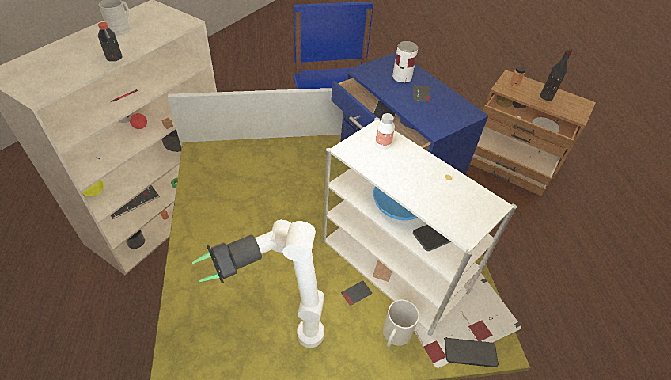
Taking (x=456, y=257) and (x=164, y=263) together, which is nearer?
(x=456, y=257)

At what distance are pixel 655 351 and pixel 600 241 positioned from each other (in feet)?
1.982

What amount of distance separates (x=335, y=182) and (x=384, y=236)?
0.754ft

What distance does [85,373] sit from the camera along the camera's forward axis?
1808 millimetres

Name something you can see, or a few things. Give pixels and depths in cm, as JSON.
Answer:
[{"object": "phone", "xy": [471, 352], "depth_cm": 126.9}, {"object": "card", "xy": [421, 93], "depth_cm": 146.2}, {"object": "box", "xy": [382, 271], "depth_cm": 141.0}]

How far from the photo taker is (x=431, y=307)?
4.455ft

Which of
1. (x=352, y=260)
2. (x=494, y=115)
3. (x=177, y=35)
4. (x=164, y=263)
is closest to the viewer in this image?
(x=352, y=260)

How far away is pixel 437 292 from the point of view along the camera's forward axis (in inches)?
48.73

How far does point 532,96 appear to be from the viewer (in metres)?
2.577

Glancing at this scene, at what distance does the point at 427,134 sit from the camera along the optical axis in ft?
4.330

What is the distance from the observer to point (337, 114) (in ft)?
5.957

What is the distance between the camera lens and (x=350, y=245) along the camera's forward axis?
4.912 feet

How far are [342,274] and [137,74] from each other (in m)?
1.240

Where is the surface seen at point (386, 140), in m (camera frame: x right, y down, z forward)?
(0.137, -0.133, 1.191)

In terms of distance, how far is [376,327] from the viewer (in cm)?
131.5

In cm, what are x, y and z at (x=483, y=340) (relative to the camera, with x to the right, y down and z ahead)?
(43.7, 44.4, 130.4)

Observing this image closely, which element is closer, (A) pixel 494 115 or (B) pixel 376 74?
(B) pixel 376 74

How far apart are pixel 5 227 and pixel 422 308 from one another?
216.7 centimetres
